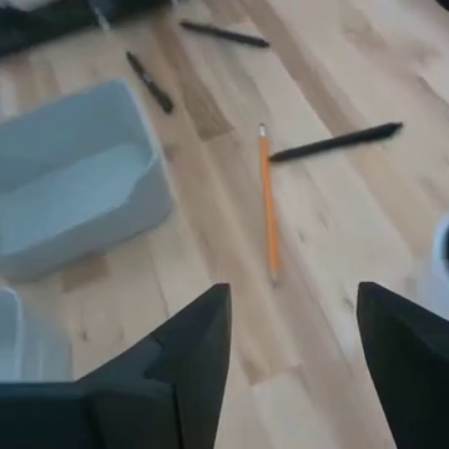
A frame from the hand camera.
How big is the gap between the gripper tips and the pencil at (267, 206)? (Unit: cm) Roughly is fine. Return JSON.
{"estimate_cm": 29}
